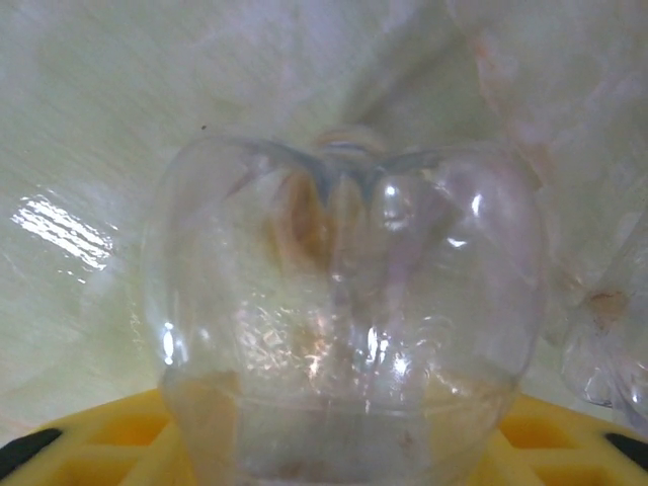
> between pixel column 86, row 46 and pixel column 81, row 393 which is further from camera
pixel column 81, row 393
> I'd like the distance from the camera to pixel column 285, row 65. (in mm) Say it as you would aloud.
eighty-four millimetres
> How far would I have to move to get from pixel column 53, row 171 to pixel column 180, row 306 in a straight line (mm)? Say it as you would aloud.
thirty-seven millimetres
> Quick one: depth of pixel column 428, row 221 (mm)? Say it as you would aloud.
ninety-two millimetres
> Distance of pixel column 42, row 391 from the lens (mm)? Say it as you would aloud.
ninety-four millimetres
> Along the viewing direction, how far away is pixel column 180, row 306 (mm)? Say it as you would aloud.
eighty-five millimetres
